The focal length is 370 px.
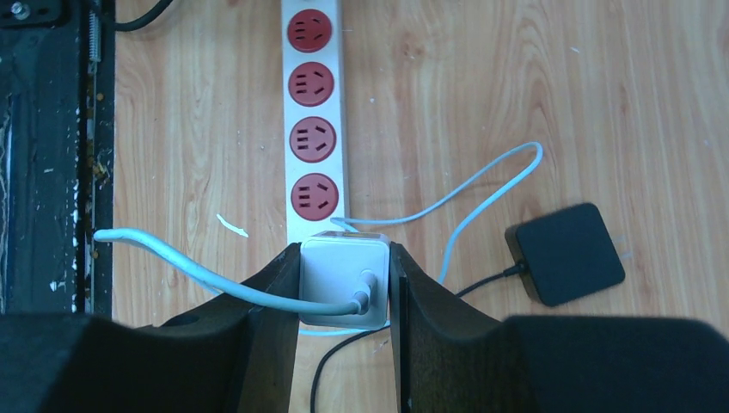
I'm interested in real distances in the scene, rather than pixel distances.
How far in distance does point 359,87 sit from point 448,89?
76mm

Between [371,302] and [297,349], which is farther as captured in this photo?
[297,349]

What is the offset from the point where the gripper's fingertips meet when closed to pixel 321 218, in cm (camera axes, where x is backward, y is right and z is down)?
(-13.2, -2.4, -0.8)

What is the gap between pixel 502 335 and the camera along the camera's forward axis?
1.45 inches

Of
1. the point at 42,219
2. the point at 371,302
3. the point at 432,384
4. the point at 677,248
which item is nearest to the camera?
the point at 432,384

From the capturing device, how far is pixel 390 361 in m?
0.297

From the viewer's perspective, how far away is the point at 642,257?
0.945ft

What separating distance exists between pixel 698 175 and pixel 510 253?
6.29 inches

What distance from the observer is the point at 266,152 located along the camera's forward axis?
32.1cm

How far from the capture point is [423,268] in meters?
0.302

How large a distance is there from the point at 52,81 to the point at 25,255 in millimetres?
163

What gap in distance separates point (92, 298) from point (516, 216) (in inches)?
14.92

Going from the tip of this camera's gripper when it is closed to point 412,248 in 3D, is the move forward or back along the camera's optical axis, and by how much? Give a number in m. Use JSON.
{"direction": "forward", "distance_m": 0.155}

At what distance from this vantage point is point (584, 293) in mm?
261

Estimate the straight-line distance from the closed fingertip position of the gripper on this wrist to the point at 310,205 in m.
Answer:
0.138

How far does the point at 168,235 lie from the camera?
0.322m

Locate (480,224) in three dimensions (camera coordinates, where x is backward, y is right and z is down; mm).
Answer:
(-301, 98, 16)

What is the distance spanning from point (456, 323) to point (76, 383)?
0.059m

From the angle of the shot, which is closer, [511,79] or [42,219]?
[511,79]

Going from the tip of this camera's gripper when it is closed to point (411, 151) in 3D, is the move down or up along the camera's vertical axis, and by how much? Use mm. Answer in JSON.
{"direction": "up", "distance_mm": 63}

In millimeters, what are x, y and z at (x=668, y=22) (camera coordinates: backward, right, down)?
(-303, 254, -150)

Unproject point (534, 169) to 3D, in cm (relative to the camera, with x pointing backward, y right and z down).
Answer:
(-30.1, 14.2, -2.8)

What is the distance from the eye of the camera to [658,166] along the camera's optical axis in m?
0.293

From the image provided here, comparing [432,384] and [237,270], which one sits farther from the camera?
[237,270]

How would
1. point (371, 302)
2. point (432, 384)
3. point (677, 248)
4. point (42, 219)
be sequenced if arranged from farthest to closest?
1. point (42, 219)
2. point (677, 248)
3. point (371, 302)
4. point (432, 384)

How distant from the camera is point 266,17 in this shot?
1.094ft

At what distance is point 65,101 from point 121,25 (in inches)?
3.47
